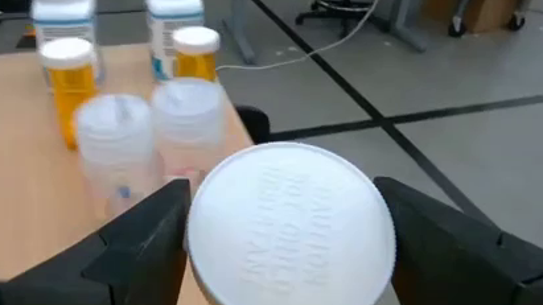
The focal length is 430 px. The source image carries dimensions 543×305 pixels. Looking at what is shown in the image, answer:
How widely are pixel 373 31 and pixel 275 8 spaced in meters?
0.76

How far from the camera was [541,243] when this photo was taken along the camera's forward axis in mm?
1574

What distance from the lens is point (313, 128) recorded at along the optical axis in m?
2.02

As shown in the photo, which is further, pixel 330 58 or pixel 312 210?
pixel 330 58

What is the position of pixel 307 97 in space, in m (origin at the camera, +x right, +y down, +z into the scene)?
(0.182, -0.295, 2.260)

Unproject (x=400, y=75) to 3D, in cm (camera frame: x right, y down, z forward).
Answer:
(75.0, -45.2, 253.6)

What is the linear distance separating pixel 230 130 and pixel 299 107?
1.91 metres

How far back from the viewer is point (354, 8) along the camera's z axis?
9.846ft

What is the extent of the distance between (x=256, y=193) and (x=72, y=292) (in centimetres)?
5.3

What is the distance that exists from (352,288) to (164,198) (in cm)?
4.2

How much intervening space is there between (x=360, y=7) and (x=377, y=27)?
0.21 m

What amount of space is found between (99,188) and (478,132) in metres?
2.20

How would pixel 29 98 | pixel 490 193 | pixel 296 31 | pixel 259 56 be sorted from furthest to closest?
1. pixel 296 31
2. pixel 259 56
3. pixel 490 193
4. pixel 29 98

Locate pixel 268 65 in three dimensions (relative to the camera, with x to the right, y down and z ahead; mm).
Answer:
(-20, -516, 2502)

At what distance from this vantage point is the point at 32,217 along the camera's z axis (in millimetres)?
199

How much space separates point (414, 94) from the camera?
2358mm

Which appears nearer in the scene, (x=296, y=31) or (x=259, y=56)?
(x=259, y=56)

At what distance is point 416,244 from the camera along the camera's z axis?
8.7 centimetres

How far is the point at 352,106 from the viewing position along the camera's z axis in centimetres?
222.0

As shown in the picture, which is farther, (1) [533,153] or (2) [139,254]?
(1) [533,153]

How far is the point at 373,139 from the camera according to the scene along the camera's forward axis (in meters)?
2.00

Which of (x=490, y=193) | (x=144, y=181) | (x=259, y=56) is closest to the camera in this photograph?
(x=144, y=181)

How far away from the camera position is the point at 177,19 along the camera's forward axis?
0.927 feet
